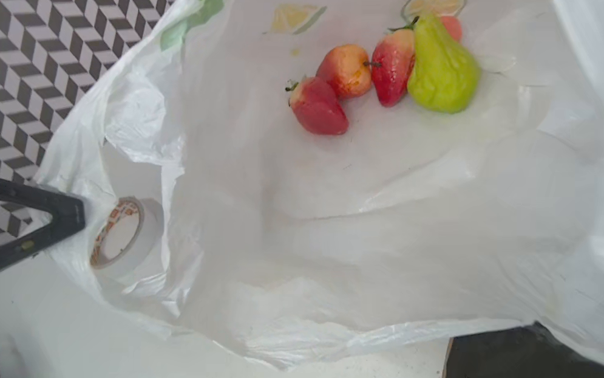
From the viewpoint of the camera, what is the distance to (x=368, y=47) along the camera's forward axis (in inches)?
18.57

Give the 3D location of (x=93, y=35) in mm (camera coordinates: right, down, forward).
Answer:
(-326, -224, 611)

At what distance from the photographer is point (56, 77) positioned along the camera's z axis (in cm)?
58.7

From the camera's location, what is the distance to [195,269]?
0.23 meters

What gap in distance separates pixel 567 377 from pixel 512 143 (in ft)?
0.61

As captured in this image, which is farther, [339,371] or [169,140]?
[339,371]

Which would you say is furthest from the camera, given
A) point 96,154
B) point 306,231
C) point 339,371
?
point 306,231

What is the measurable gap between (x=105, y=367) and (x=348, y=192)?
28.4 centimetres

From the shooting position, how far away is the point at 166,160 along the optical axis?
0.650 ft

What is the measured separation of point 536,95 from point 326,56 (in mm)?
203

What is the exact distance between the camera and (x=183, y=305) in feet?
0.75

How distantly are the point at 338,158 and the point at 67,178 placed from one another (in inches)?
10.98

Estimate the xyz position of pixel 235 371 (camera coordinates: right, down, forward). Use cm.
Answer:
(-5.7, 14.4, 34.2)

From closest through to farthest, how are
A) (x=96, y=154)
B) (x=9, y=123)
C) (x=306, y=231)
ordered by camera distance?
(x=96, y=154) < (x=306, y=231) < (x=9, y=123)

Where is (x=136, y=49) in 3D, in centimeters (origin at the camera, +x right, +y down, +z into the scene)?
(-7.9, -6.2, 18.9)

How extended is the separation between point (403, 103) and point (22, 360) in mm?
483

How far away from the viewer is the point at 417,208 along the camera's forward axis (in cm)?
36.9

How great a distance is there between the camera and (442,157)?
1.279 feet

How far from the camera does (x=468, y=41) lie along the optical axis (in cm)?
45.5

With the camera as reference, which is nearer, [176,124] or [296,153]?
[176,124]

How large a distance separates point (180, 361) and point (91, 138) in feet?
0.79

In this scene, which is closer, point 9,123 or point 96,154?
point 96,154

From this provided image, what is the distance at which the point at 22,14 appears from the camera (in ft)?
1.73
